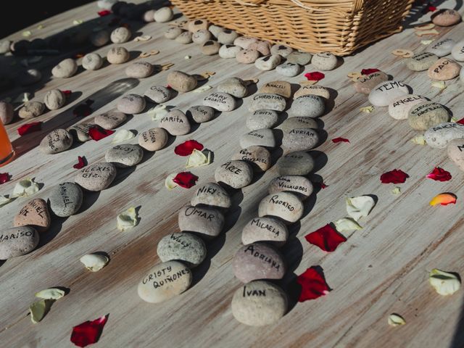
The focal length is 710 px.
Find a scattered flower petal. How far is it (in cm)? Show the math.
Position in the image: (325, 238)
Endpoints: (304, 236), (346, 239)
Apparent size = sqrt((346 - 304)**2 + (239 - 236)**2) = 42 px
Physical size ~ 4.6 cm
Depth = focal length * physical size / apparent size = 710 * 4.6 / 42 = 77.8 cm
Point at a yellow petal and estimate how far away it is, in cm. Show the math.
Position in the image: (444, 282)
Endpoints: (428, 275), (458, 288)
Apparent size = sqrt((458 - 428)**2 + (288 - 275)**2) = 33 px
Physical size ~ 3.3 cm
Depth = focal length * physical size / apparent size = 710 * 3.3 / 33 = 71.0 cm
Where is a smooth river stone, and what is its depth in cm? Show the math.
Position in the image: (259, 304)
Endpoints: (231, 306), (287, 301)
Apparent size = sqrt((287 - 231)**2 + (306 - 301)**2) = 56 px
Physical size ~ 5.7 cm
Depth = focal length * physical size / apparent size = 710 * 5.7 / 56 = 72.3 cm
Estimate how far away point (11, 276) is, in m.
0.831
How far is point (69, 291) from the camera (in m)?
0.796
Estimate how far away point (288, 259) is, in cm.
78.3
